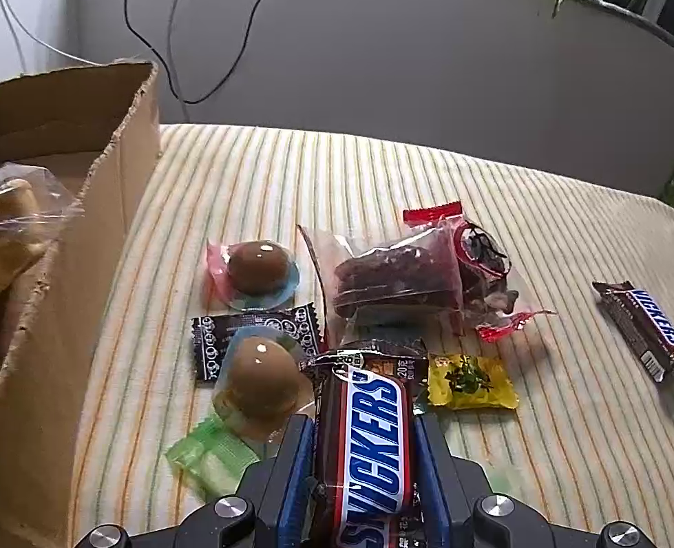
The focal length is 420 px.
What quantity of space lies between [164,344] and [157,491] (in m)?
0.06

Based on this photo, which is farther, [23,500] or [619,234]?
[619,234]

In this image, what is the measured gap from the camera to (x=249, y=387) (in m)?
0.14

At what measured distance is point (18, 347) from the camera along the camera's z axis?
0.08m

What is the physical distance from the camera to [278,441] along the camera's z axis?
13.8 centimetres

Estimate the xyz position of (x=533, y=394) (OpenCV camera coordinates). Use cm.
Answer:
(8.9, 5.3, 17.1)

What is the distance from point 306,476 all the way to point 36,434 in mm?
77

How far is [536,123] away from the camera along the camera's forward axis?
65.6 centimetres

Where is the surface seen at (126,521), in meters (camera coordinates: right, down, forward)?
(-0.070, 0.077, 0.108)

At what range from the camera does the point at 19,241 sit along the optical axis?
10.0cm

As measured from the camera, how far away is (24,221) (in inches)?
3.98

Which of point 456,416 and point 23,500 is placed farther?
point 456,416

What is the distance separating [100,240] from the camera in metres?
0.15

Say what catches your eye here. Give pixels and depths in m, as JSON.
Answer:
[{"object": "chocolate bar", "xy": [369, 467], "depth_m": 0.098}]

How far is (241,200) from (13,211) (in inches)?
5.64

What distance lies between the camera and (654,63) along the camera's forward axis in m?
0.55

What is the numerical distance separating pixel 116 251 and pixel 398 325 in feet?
0.44
